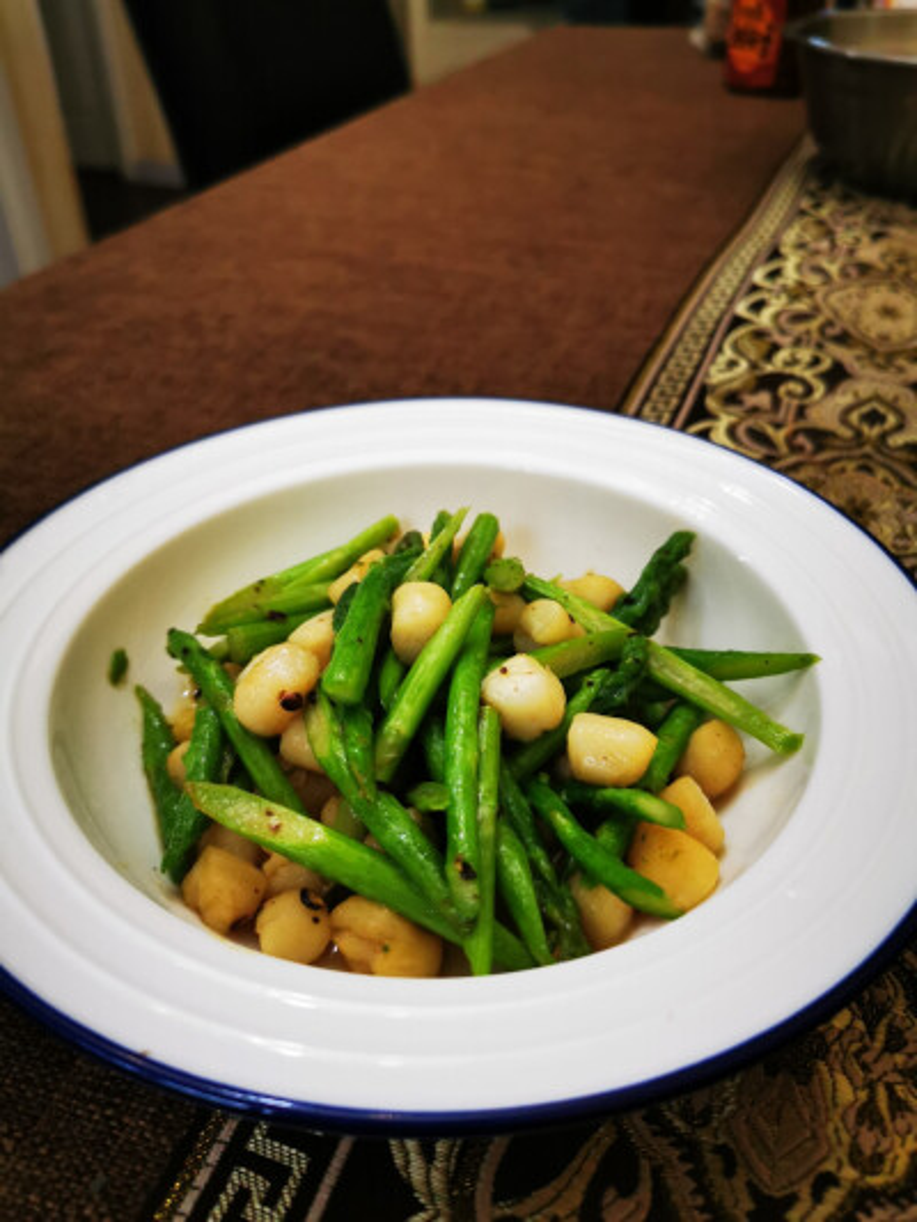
> Now determine: the green asparagus spear at column 466, row 762 or pixel column 792, row 381, which is farther from the camera?
Farther: pixel column 792, row 381
> Now determine: the bowl interior at column 416, row 498 or pixel column 138, row 938, which is farther from the camera?
Farther: the bowl interior at column 416, row 498
> Now determine: pixel column 269, row 484 or pixel column 837, row 860, which is farther from the camera?
Farther: pixel column 269, row 484
> For the log: distance between the bowl interior at column 416, row 498 and the green asparagus spear at column 466, row 762? Roughly is fine.
It comes to 101 millimetres.
> Please give distance of pixel column 138, row 938 from pixel column 837, row 860. Roughly is fine.
Approximately 121 millimetres.
